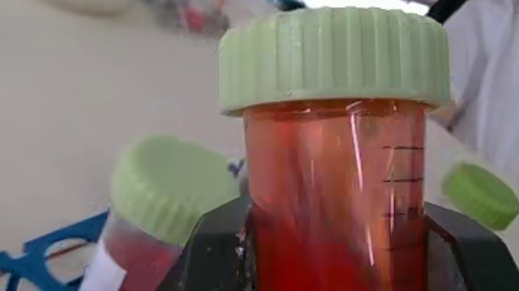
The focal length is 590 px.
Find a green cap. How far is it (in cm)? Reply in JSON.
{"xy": [342, 52], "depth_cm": 7.9}
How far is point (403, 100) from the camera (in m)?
0.084
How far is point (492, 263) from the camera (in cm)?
7.7
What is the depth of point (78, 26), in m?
0.481
